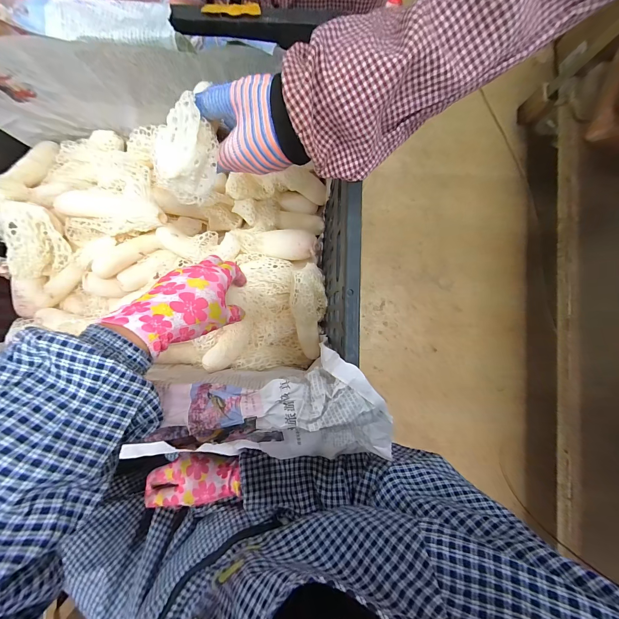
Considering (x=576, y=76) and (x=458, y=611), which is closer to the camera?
(x=458, y=611)

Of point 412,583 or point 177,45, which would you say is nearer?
point 412,583

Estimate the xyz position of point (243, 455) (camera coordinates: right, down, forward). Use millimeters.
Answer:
(-92, 202, 393)

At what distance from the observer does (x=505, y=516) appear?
264 mm

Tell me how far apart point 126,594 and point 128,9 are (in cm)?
71.0

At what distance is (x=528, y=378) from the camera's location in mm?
812

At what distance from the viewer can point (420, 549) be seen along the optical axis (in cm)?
20.5

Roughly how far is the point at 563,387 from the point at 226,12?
0.960 m

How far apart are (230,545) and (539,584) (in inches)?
13.10

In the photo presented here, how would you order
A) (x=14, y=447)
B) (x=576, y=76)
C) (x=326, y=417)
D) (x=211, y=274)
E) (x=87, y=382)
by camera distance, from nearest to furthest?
(x=14, y=447)
(x=87, y=382)
(x=326, y=417)
(x=211, y=274)
(x=576, y=76)

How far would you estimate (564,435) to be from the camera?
2.299 feet

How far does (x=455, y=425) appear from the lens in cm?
87.8

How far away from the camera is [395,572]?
8.01 inches

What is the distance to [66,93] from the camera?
0.357 meters

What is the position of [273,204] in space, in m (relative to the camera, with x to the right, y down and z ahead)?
(-0.056, -0.164, 0.447)

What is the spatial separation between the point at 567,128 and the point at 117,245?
3.883ft

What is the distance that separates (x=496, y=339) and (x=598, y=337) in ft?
0.795

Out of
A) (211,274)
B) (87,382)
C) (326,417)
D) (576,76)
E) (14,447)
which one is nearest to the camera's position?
(14,447)

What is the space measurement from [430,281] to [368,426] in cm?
75.0

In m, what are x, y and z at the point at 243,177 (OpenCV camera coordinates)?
(-0.097, -0.194, 0.421)

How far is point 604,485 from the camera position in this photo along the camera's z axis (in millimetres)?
889

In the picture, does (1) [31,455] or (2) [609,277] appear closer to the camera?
(1) [31,455]

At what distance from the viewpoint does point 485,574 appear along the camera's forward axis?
7.03 inches
